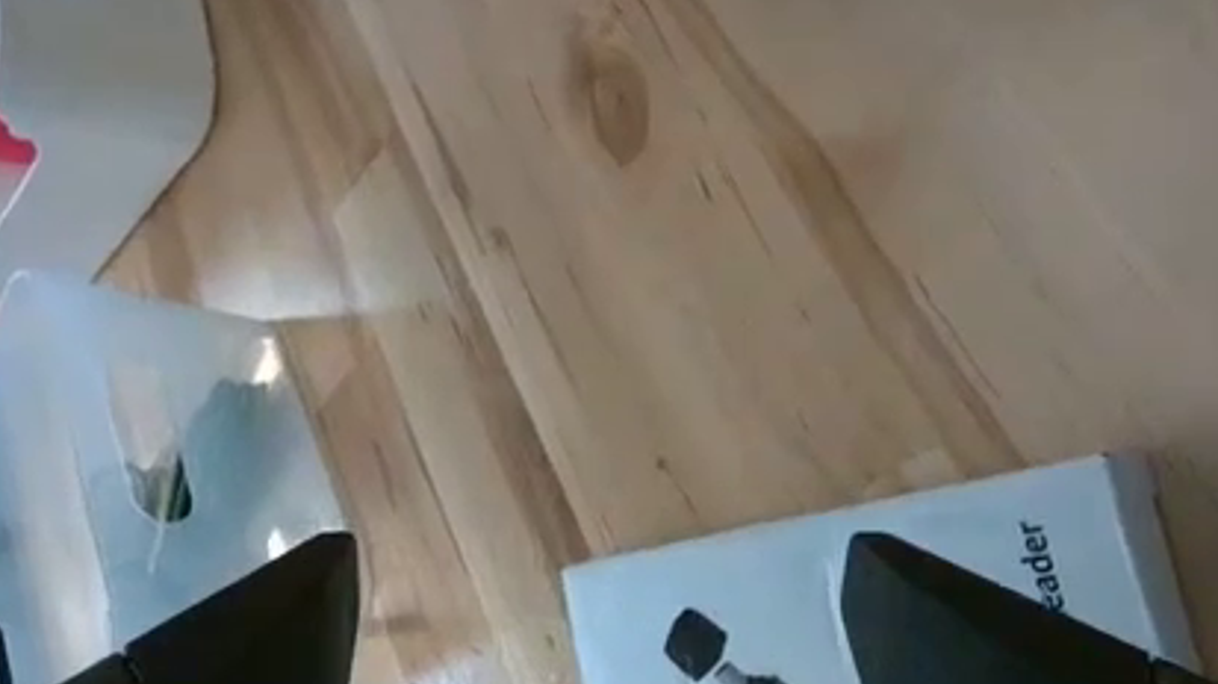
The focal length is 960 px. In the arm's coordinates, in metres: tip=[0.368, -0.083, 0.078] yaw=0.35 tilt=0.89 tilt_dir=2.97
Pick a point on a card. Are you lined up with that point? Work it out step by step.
Card: at (788, 638)
Spot straight below the gripper: (963, 540)
Gap right in the picture ≈ -0.026 m
Gap up in the picture ≈ -0.018 m
Picture right, in the arm's axes = (cos(yaw), sin(yaw)) = (cos(0.35), sin(0.35)) = (0.939, 0.343)
Picture up, in the arm's axes = (-sin(yaw), cos(yaw)) = (-0.343, 0.939)
Move = gap right × picture right + gap up × picture up = -0.026 × (0.939, 0.343) + (-0.018) × (-0.343, 0.939) = (-0.018, -0.026) m
Goal = tip + move = (0.368, -0.083) + (-0.018, -0.026) = (0.350, -0.109) m
Length of the move = √((-0.018)² + (-0.026)²) = 0.032 m
Lined up (within 0.02 m)? 0.032 ≥ 0.02, so no
